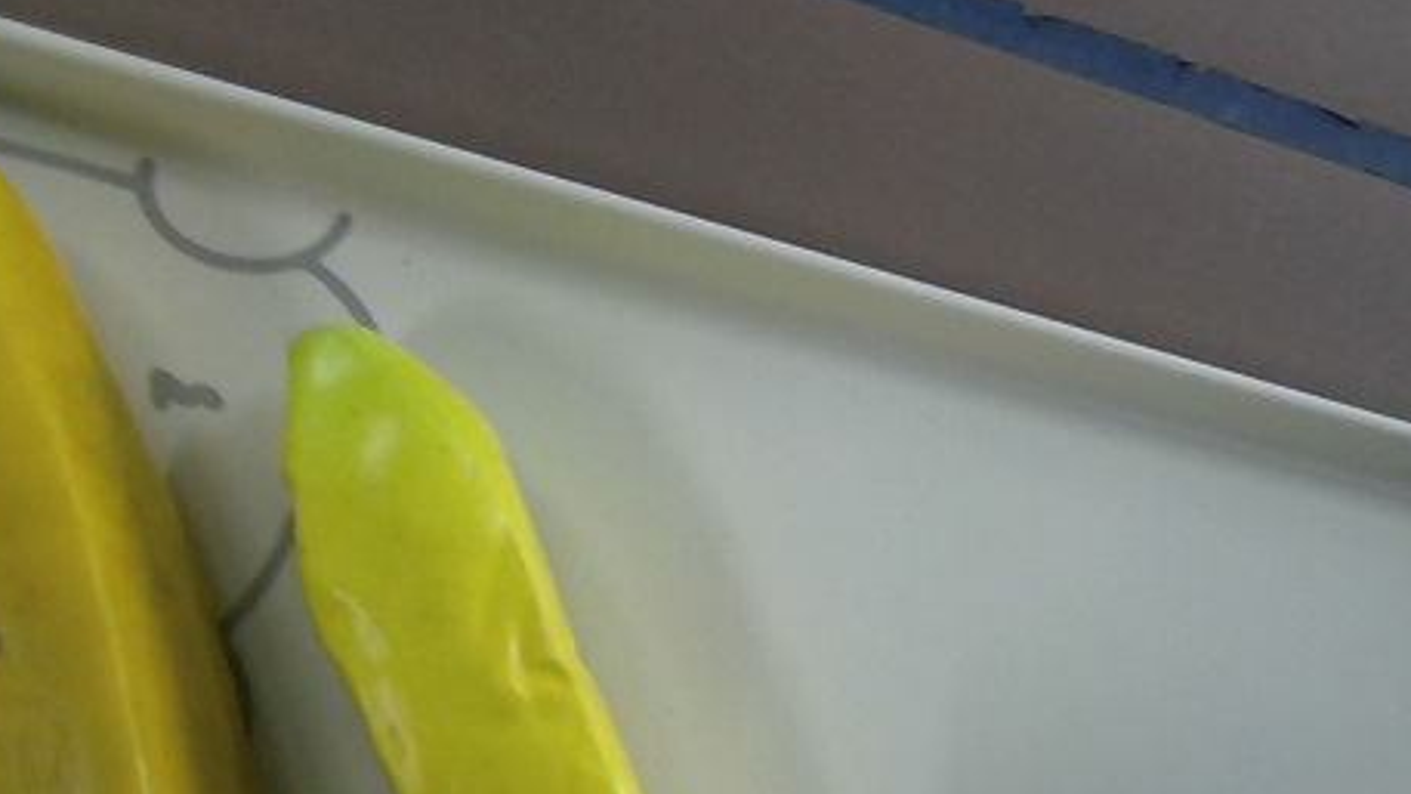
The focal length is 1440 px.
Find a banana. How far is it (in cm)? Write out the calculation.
Position in the image: (439, 616)
Edge pixels: (393, 783), (610, 720)
Size in pixels = √((610 - 393)² + (783 - 720)²) = 226 px
Actual size ≈ 2.9 cm
Depth = focal length · actual size / size in pixels = 1440 · 2.9 / 226 = 18.5 cm
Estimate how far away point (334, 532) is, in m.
0.191
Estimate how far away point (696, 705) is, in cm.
22.7
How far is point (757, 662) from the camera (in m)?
0.230
